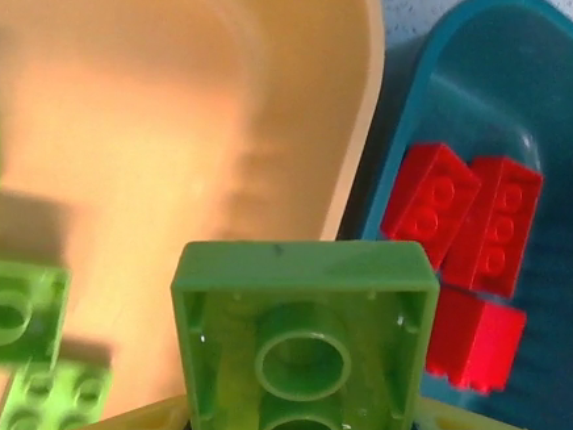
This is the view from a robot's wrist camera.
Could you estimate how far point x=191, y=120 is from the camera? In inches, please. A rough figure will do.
8

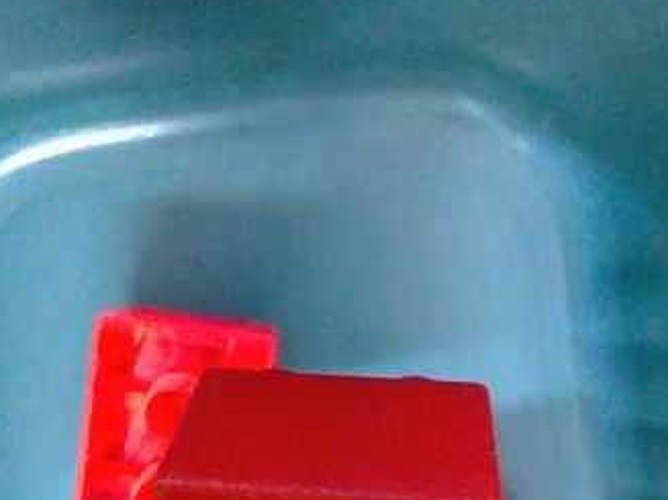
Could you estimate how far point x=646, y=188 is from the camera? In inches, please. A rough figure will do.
5

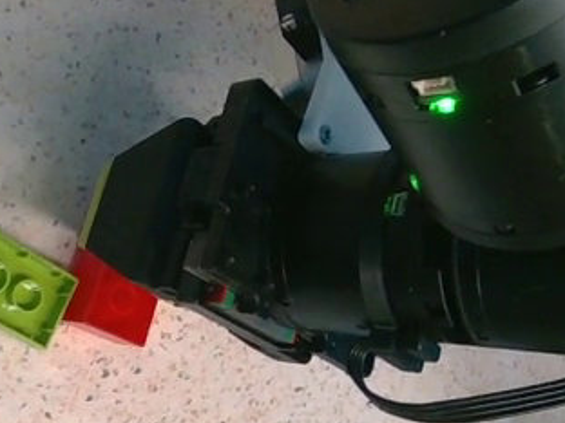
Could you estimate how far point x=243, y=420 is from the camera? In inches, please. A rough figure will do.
14

